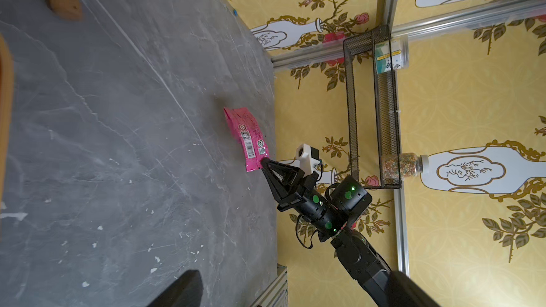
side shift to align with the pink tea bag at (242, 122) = Left 9 cm.
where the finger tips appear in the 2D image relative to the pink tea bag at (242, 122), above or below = Below.
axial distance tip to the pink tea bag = 33 cm.
